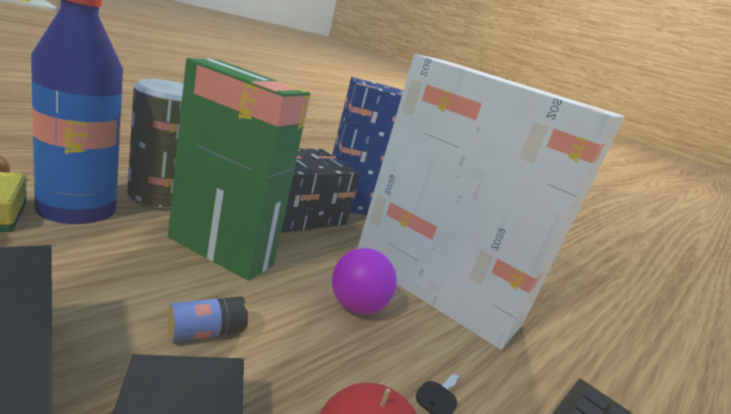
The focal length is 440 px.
how far away is the box seen at x=234, y=164 from the camera in this shot
approx. 360 mm
Which would the camera see as farther away: the battery seen at x=207, y=318 or the surface at x=142, y=226?
the surface at x=142, y=226
Please estimate how far the surface at x=142, y=226 lies from the key seen at x=438, y=396.
approx. 309 mm
How far does the camera sit from the surface at x=138, y=196?
approx. 450 mm
What depth would a depth sensor at the camera report for the surface at x=94, y=44?
approx. 353 mm
what depth is the key seen at x=438, y=396 at
approx. 316 mm
How far back from the lens is the surface at x=210, y=87?
approx. 351 mm
